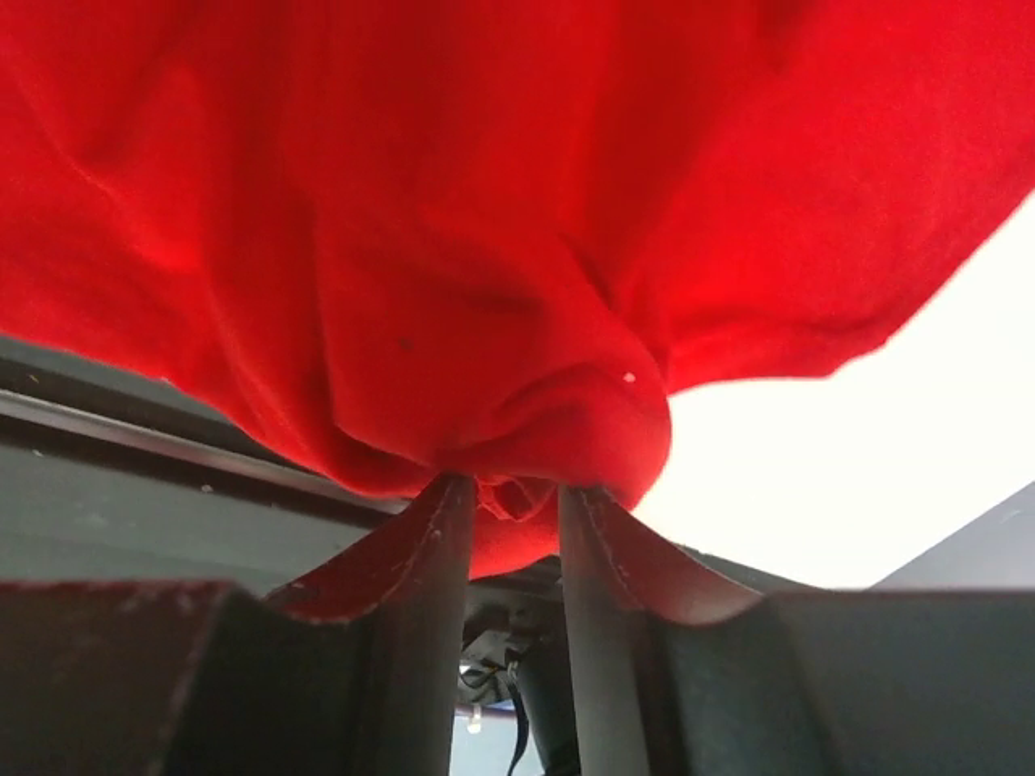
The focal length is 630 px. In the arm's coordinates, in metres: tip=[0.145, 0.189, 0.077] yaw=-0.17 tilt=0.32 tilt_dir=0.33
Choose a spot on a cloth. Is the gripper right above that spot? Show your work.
Cloth: pixel (432, 235)
Going straight down, the gripper lands at: (513, 470)
Offset right in the picture ≈ -0.008 m
Offset up in the picture ≈ 0.042 m
Picture right, in the arm's axes = (cos(yaw), sin(yaw)) = (cos(-0.17), sin(-0.17)) = (0.986, -0.169)
Picture up, in the arm's axes = (-sin(yaw), cos(yaw)) = (0.169, 0.986)
Move = offset right × picture right + offset up × picture up = -0.008 × (0.986, -0.169) + 0.042 × (0.169, 0.986) = (-0.001, 0.043) m
Goal = tip + move = (0.145, 0.189) + (-0.001, 0.043) = (0.144, 0.232) m
Length of the move = √((-0.001)² + 0.043²) = 0.043 m
Lined up (within 0.02 m)? 0.043 ≥ 0.02, so no
